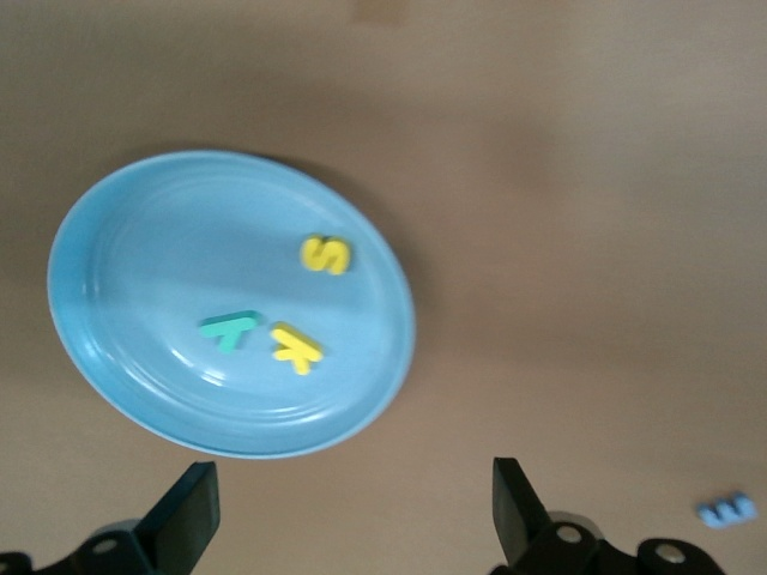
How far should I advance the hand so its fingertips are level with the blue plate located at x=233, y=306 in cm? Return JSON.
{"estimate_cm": 11.4}

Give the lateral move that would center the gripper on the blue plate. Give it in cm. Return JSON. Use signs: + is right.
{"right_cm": -8.1}

